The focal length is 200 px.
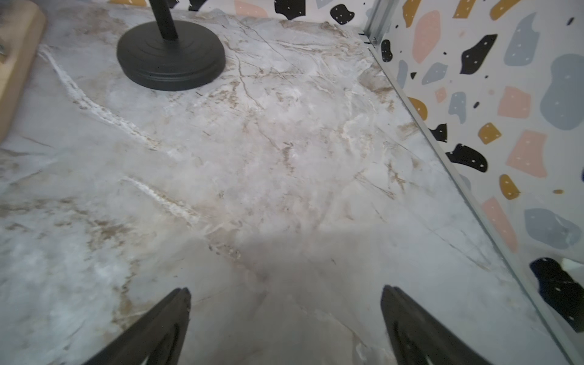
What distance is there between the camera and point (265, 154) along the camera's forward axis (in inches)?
7.34

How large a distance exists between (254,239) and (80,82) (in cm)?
22.5

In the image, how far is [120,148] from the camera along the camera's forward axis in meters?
0.17

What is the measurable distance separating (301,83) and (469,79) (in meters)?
0.22

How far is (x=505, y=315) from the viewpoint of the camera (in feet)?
0.48

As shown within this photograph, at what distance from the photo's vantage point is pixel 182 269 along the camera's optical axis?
0.13 meters

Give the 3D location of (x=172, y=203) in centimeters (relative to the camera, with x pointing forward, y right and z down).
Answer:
(15.0, -8.5, 1.6)

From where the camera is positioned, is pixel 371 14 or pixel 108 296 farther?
pixel 371 14

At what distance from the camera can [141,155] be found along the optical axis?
0.549ft

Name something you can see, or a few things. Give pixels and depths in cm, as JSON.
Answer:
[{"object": "round stand", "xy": [170, 53], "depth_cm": 21.3}]

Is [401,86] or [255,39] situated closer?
[255,39]

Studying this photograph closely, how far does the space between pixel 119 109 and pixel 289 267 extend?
201 mm

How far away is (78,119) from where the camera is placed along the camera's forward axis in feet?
0.58

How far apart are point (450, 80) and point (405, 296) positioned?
1.060ft

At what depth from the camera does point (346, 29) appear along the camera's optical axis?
0.35 m

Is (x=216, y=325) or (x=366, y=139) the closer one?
(x=216, y=325)

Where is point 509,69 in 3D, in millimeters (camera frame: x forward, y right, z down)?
(228, 247, -116)

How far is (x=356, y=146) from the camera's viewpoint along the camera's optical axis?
209 mm
